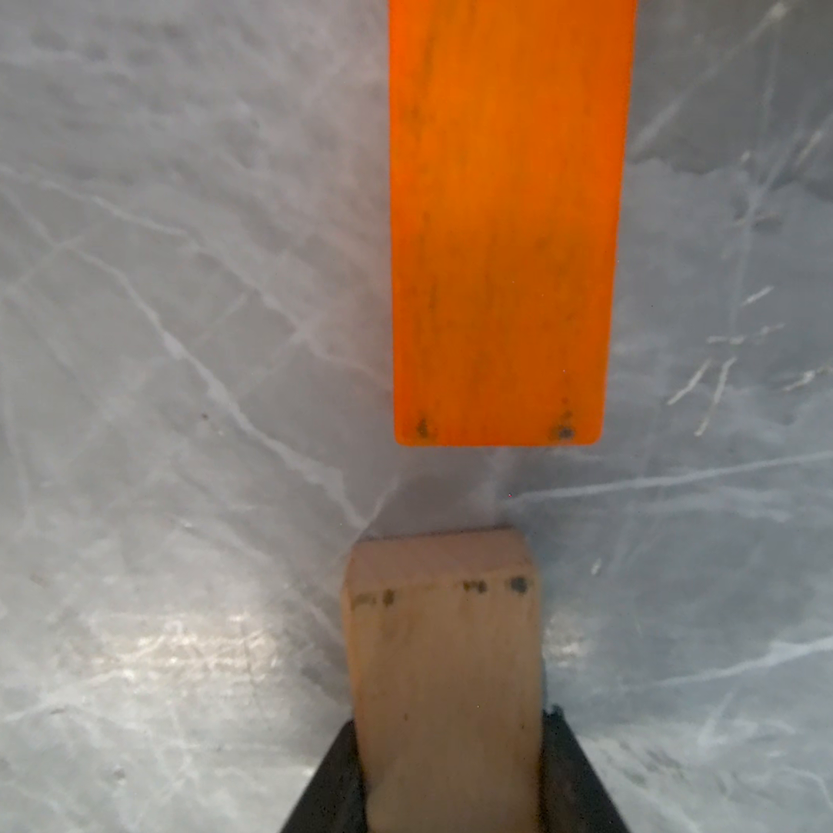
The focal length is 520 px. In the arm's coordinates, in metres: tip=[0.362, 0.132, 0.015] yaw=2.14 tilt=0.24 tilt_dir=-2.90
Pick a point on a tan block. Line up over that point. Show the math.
Tan block: pixel (445, 640)
Spot straight below the gripper: (459, 747)
Error right in the picture ~ -0.003 m
Error up in the picture ~ 0.029 m
Picture right, in the arm's axes = (cos(yaw), sin(yaw)) = (cos(2.14), sin(2.14)) = (-0.539, 0.842)
Picture up, in the arm's axes = (-sin(yaw), cos(yaw)) = (-0.842, -0.539)
Move = error right * picture right + error up * picture up = -0.003 * (-0.539, 0.842) + 0.029 * (-0.842, -0.539) = (-0.023, -0.018) m
New position = tip + move = (0.362, 0.132) + (-0.023, -0.018) = (0.339, 0.114) m
Distance to move = sqrt((-0.023)**2 + (-0.018)**2) = 0.029 m
Lined up already (within 0.02 m)? 0.029 >= 0.02, so no
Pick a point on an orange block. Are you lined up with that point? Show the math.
Orange block: pixel (504, 223)
Spot straight below the gripper: (459, 747)
Error right in the picture ~ 0.004 m
Error up in the picture ~ 0.083 m
Picture right, in the arm's axes = (cos(yaw), sin(yaw)) = (cos(2.14), sin(2.14)) = (-0.539, 0.842)
Picture up, in the arm's axes = (-sin(yaw), cos(yaw)) = (-0.842, -0.539)
Move = error right * picture right + error up * picture up = 0.004 * (-0.539, 0.842) + 0.083 * (-0.842, -0.539) = (-0.072, -0.041) m
New position = tip + move = (0.362, 0.132) + (-0.072, -0.041) = (0.290, 0.091) m
Distance to move = sqrt((-0.072)**2 + (-0.041)**2) = 0.083 m
Lined up (within 0.02 m)? 0.083 >= 0.02, so no
